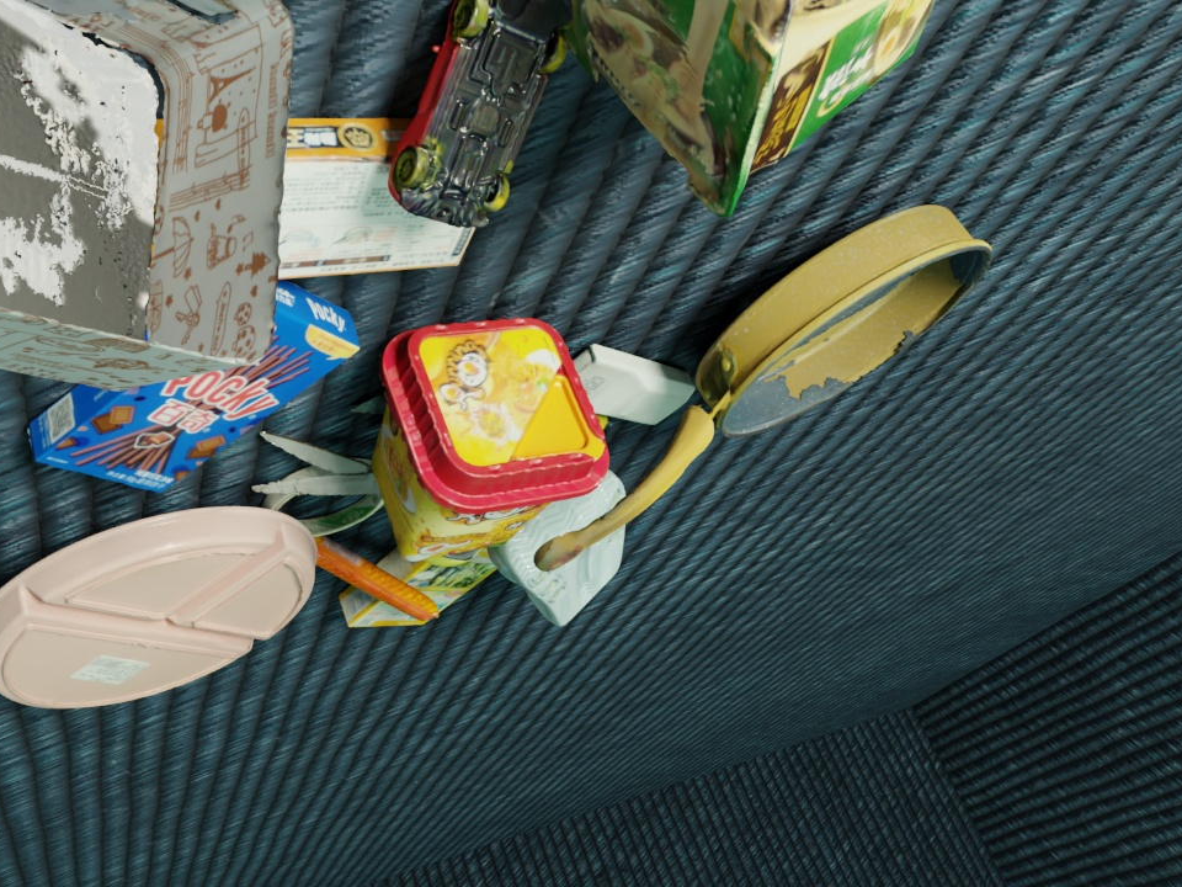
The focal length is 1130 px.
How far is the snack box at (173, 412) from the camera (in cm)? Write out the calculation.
Edge pixels: (43, 464), (346, 311)
True size parallel to the image plane ≈ 17.5 cm
Size in the image = sqrt((346 - 43)^2 + (464 - 311)^2) = 339 px
Depth = focal length * true size / size in the image = 1130 * 17.5 / 339 = 58.3 cm
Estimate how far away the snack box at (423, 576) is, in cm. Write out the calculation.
Edge pixels: (344, 589), (479, 584)
True size parallel to the image plane ≈ 11.0 cm
Size in the image = sqrt((479 - 344)^2 + (589 - 584)^2) = 135 px
Depth = focal length * true size / size in the image = 1130 * 11.0 / 135 = 92.1 cm
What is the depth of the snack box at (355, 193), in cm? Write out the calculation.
Edge pixels: (280, 230), (472, 230)
True size parallel to the image plane ≈ 8.4 cm
Size in the image = 472 - 280 = 192 px
Depth = focal length * true size / size in the image = 1130 * 8.4 / 192 = 49.4 cm
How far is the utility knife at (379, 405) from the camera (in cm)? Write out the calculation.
Edge pixels: (355, 405), (609, 420)
True size parallel to the image plane ≈ 16.8 cm
Size in the image = sqrt((609 - 355)^2 + (420 - 405)^2) = 254 px
Depth = focal length * true size / size in the image = 1130 * 16.8 / 254 = 74.7 cm
